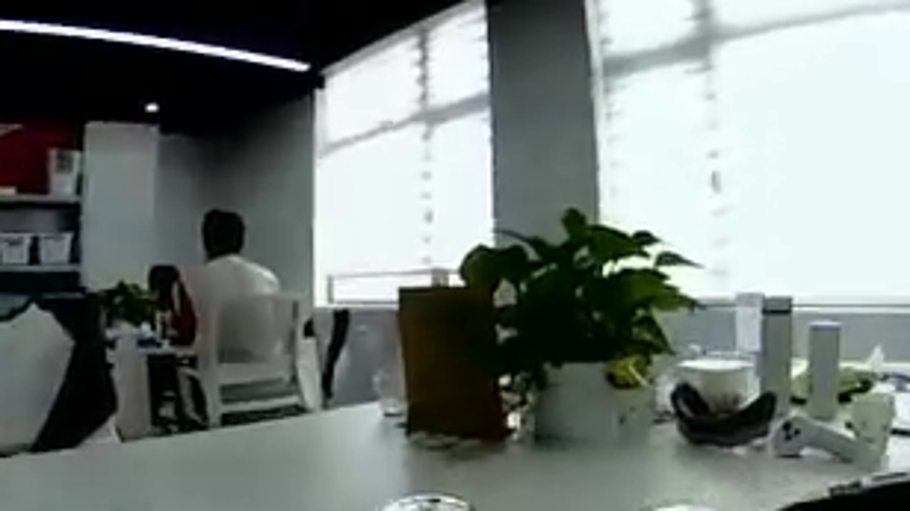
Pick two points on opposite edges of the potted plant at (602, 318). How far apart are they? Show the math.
Real size ≈ 29.9 cm
Edge pixels: (501, 359), (677, 289)
Size in the image = √((677 − 501)² + (359 − 289)²) = 189 px
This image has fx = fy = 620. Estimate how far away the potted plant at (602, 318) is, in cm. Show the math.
Distance = focal length × real size / size in the image = 620 × 29.9 / 189 = 98.1 cm
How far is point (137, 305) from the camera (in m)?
3.02
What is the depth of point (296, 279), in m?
4.70
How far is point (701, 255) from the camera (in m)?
2.38
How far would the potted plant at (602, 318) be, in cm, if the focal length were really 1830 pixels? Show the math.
Distance = focal length × real size / size in the image = 1830 × 29.9 / 189 = 289.5 cm
